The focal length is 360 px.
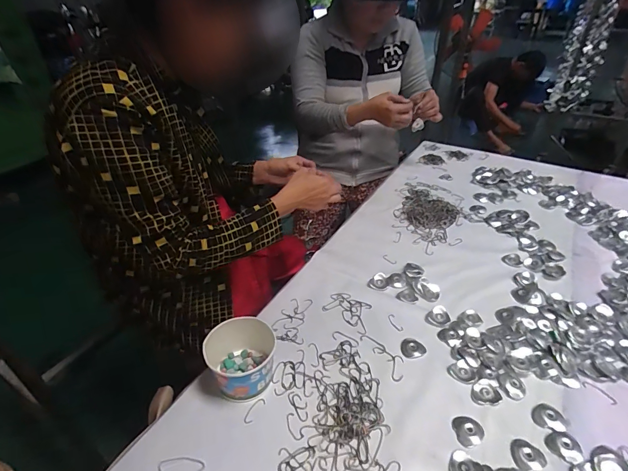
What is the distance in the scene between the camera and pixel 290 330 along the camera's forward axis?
0.596m

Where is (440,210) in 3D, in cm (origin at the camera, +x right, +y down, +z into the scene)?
(30.0, -5.9, 86.5)

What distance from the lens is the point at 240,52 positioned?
1.023m

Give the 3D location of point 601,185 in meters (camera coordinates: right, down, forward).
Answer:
(0.757, -0.133, 0.966)

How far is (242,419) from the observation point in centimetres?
47.6

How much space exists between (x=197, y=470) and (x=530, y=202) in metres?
0.907

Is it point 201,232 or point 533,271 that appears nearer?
point 201,232

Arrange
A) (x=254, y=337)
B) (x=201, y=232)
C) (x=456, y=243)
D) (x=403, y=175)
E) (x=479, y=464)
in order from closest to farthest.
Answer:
(x=479, y=464), (x=254, y=337), (x=201, y=232), (x=456, y=243), (x=403, y=175)

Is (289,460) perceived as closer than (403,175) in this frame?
Yes

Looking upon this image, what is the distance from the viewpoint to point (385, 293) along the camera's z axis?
660 millimetres

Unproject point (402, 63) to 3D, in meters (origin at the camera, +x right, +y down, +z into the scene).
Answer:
(0.273, -0.530, 1.124)

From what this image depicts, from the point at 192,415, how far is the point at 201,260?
23.8 cm

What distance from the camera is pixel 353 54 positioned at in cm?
106.3

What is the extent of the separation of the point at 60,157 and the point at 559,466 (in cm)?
77.8

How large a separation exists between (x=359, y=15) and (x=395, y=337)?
85.8 cm

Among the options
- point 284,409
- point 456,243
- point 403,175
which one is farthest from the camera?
point 403,175

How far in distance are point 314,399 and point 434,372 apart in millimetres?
178

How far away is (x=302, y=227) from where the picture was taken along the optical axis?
1.239 m

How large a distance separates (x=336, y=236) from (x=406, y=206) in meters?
0.215

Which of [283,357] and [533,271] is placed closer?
[283,357]

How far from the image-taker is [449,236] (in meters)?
0.798

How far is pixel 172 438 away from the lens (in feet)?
1.486

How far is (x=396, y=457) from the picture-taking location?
1.419 ft
